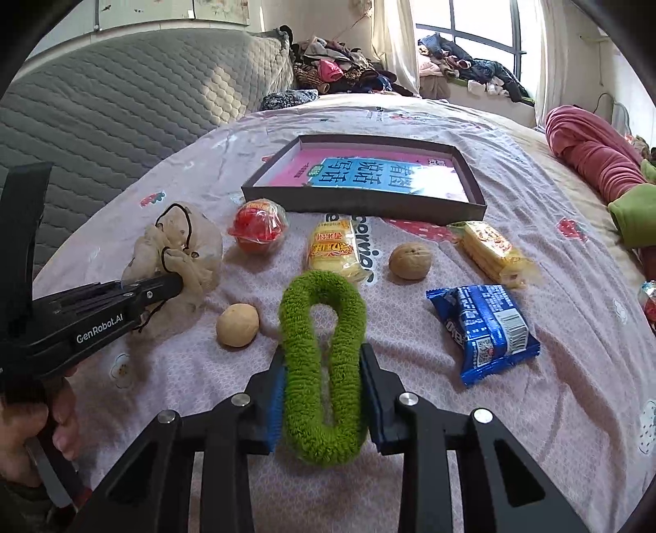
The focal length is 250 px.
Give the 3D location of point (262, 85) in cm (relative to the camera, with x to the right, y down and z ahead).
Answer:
(-33.2, -105.7, 98.1)

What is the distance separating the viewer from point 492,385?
0.125 metres

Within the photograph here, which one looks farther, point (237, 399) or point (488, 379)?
point (488, 379)

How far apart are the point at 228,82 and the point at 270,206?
42.05 inches

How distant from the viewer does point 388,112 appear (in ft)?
2.263

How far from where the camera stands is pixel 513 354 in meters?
0.125

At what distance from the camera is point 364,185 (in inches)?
12.60

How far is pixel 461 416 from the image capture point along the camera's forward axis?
6.8 cm

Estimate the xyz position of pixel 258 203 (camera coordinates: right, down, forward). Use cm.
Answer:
(-6.2, -7.6, 21.6)

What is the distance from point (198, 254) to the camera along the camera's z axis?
0.599 ft

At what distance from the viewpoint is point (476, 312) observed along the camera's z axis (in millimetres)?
143

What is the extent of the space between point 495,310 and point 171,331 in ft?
0.792

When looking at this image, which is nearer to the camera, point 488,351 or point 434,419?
point 434,419

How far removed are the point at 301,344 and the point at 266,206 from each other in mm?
150

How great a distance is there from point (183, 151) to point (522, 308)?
2.497ft

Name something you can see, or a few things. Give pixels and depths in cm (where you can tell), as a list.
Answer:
- hair tie [322,369]
- tray [365,201]: 26.8 cm

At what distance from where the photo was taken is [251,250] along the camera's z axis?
218mm

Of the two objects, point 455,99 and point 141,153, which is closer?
point 141,153
